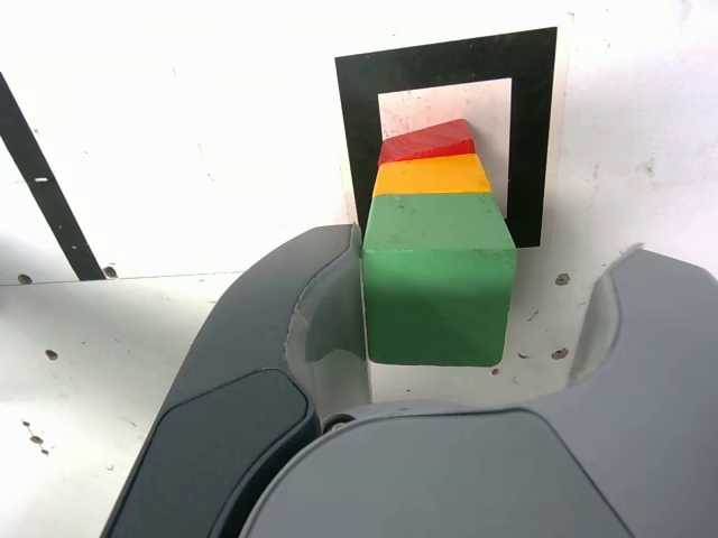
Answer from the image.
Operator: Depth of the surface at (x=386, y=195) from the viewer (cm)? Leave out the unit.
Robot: 14.5
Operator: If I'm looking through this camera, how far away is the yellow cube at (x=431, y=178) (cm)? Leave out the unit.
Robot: 15.5
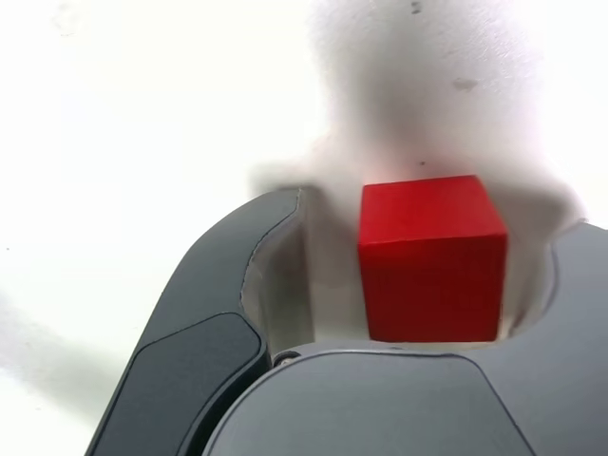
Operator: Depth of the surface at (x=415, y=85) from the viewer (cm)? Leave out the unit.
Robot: 11.7
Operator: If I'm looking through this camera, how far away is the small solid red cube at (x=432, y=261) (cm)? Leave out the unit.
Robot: 10.5
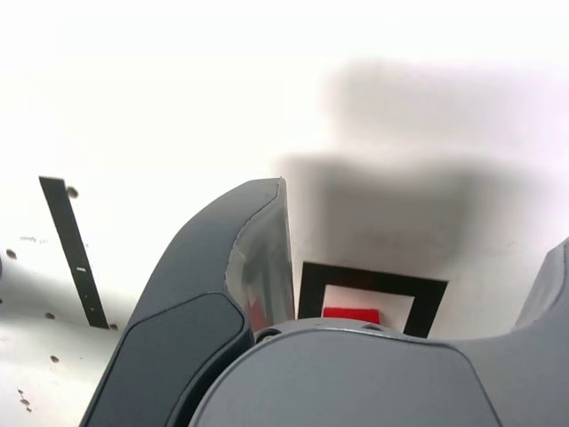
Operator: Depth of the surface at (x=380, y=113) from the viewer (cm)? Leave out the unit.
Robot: 18.5
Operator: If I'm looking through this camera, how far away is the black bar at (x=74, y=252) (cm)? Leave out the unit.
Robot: 27.4
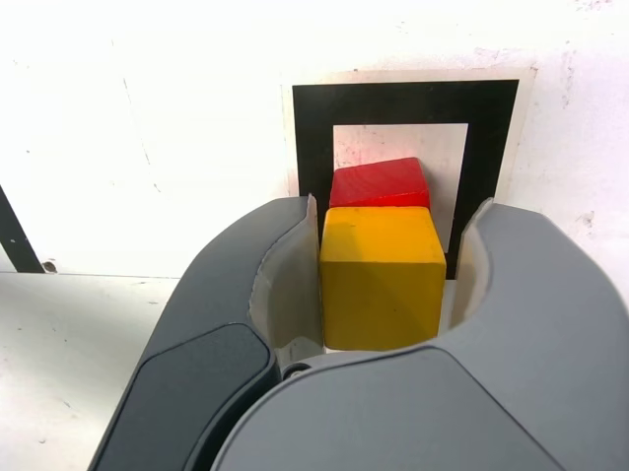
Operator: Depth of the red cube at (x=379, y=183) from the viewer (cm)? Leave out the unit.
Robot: 16.5
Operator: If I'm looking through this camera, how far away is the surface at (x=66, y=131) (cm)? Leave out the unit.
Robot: 19.4
